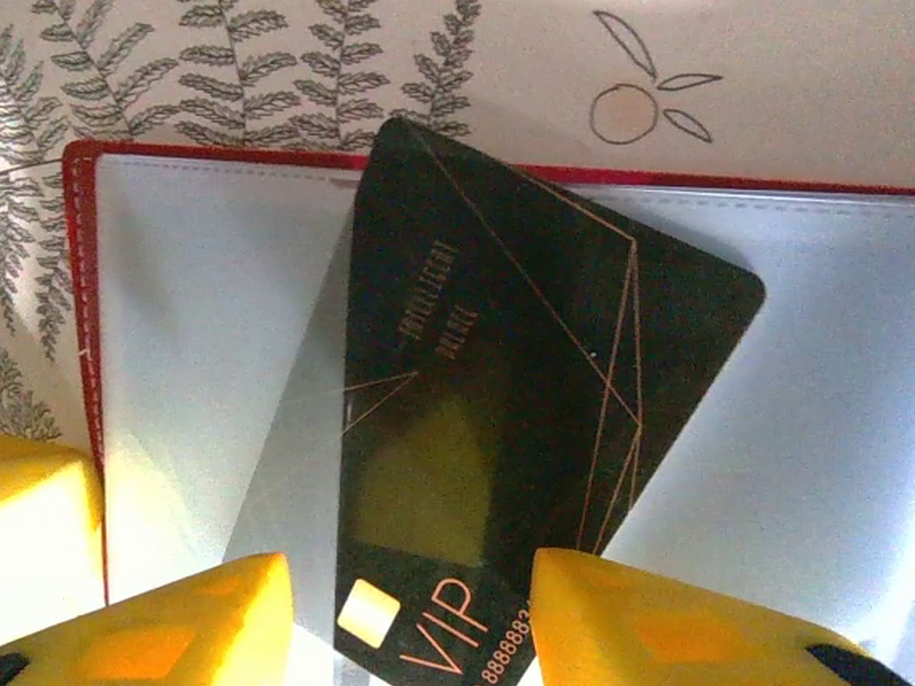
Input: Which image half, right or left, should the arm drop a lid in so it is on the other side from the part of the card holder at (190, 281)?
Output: right
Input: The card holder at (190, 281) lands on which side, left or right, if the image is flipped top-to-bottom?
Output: left
